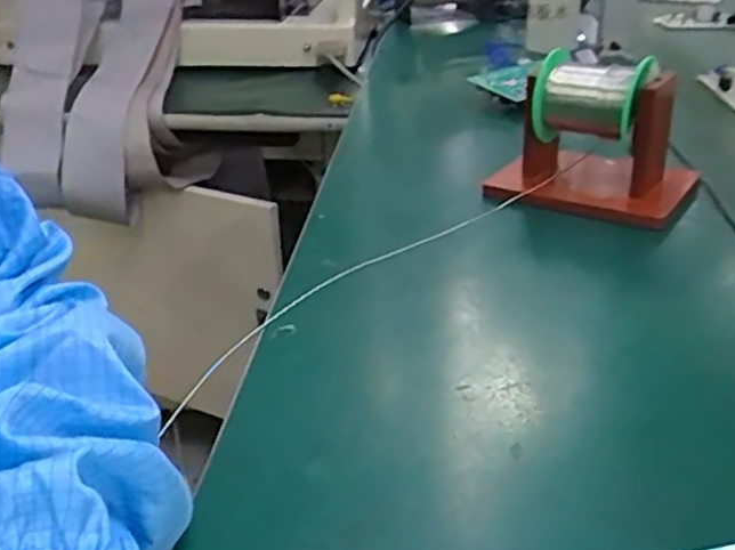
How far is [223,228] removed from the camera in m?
1.049

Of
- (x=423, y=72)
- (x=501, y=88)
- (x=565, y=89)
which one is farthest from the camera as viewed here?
(x=423, y=72)

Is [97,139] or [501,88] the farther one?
[97,139]

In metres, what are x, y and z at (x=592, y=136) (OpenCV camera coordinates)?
(0.168, -0.103, 0.560)

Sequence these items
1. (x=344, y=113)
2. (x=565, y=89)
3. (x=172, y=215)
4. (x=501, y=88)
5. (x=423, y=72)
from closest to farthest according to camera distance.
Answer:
(x=565, y=89), (x=501, y=88), (x=344, y=113), (x=172, y=215), (x=423, y=72)

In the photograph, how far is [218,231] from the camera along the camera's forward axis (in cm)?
105.7

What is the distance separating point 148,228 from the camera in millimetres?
1114

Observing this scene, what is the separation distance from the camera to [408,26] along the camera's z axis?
4.357 ft

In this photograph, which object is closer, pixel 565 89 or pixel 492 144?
pixel 565 89

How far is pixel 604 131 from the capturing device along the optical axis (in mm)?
553

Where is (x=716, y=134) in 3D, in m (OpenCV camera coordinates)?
(0.367, -0.148, 0.788)

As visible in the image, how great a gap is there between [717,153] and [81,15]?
95.6 centimetres

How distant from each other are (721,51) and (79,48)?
3.428 feet

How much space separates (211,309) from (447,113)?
0.479m

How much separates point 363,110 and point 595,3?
1.575 feet

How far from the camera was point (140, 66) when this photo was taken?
113.8 centimetres

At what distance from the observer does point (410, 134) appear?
1306 millimetres

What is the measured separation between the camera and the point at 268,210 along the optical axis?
998mm

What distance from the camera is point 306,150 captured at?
45.26 inches

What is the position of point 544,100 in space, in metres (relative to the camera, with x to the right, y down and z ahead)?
(0.131, -0.129, 0.556)

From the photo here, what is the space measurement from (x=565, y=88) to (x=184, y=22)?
79.4 cm

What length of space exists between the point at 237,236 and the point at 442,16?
0.685 metres

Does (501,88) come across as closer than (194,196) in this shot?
Yes
